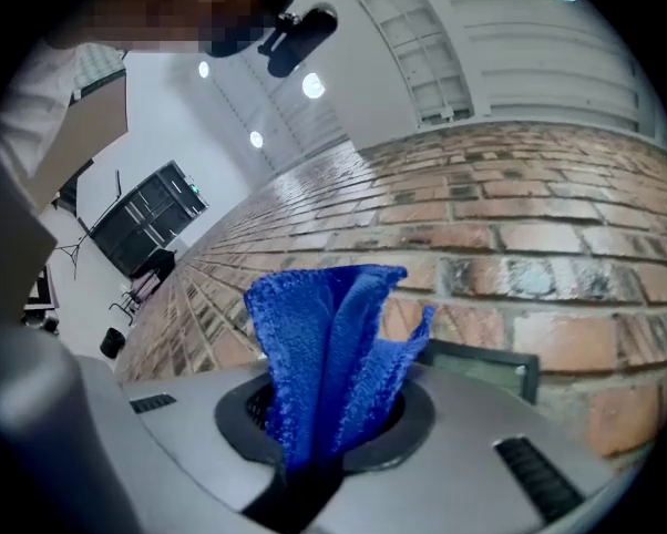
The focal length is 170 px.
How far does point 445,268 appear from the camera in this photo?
15.2cm

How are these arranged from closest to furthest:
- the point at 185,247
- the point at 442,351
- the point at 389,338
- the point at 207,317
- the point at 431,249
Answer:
the point at 442,351 < the point at 389,338 < the point at 431,249 < the point at 207,317 < the point at 185,247

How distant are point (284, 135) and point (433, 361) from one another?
535.7 cm

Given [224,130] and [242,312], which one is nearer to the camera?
[242,312]

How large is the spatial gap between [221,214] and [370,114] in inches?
185.59

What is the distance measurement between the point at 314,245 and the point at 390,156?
1.628ft

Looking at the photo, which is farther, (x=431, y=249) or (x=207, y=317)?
(x=207, y=317)

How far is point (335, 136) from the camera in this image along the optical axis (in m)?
3.519

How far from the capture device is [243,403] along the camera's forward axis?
49 mm

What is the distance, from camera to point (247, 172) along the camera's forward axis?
168.60 inches

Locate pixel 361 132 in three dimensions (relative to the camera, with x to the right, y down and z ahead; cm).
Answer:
(17.1, -83.3, 86.8)

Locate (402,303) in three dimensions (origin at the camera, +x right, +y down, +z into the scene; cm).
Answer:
(6.7, 3.5, 15.2)

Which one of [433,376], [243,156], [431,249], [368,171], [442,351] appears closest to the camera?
[433,376]

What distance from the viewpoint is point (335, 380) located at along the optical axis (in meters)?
0.080

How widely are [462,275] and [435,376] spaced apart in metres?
0.112

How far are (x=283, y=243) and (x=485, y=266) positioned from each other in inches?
15.83

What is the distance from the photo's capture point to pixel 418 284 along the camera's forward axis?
0.518 ft

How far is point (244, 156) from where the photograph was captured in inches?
161.09

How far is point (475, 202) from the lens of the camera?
19.0cm

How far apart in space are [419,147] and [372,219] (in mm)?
463

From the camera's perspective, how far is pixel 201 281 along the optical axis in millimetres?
622

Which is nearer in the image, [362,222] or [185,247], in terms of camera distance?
[362,222]

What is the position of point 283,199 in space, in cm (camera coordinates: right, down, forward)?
(-27.8, -36.9, 86.9)
